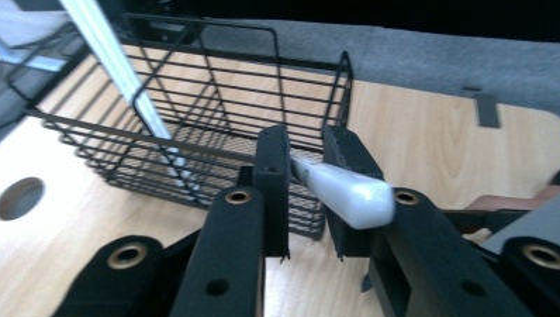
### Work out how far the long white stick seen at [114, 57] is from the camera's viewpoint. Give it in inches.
~8.9in

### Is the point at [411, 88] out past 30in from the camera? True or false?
true

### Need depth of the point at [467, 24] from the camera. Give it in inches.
~42.1in

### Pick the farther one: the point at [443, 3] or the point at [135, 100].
the point at [443, 3]

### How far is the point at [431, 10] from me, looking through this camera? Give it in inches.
~42.4in

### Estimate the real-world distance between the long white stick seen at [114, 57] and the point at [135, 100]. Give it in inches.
~1.4in

